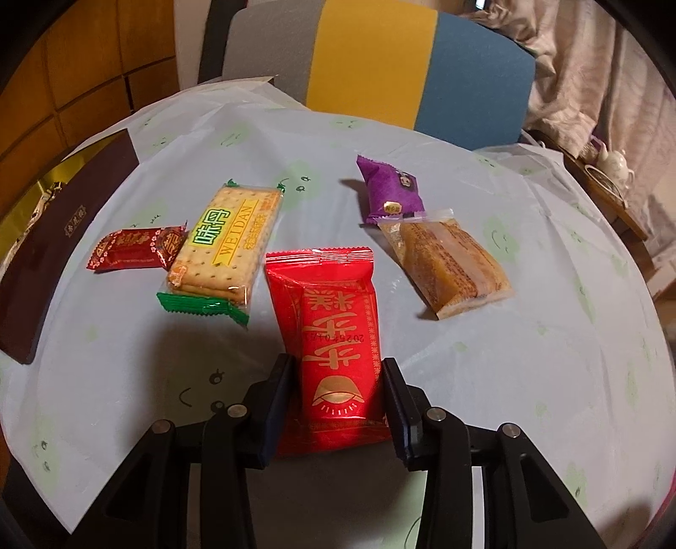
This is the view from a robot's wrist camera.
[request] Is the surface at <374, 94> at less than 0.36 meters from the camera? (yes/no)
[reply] No
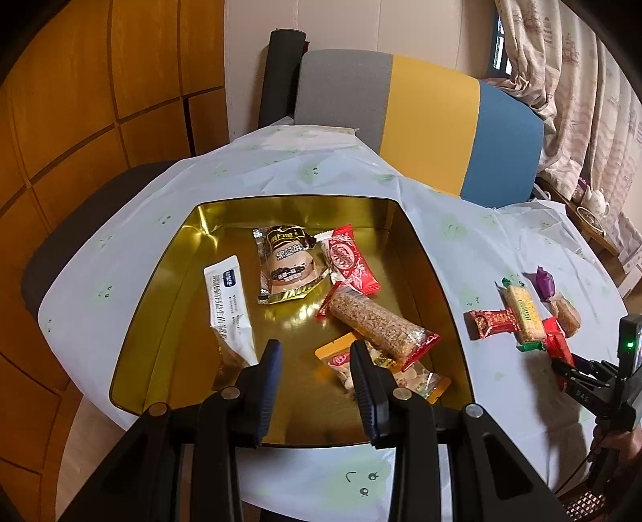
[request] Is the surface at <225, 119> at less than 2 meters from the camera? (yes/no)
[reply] Yes
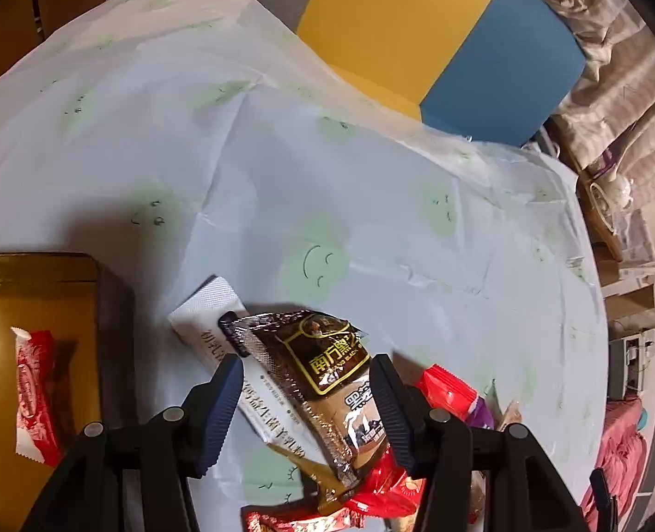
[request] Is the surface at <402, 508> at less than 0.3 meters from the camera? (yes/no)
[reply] Yes
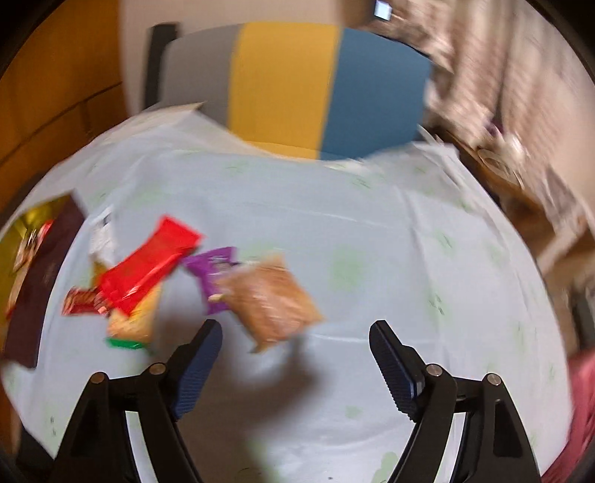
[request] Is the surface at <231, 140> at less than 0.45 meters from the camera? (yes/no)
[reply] No
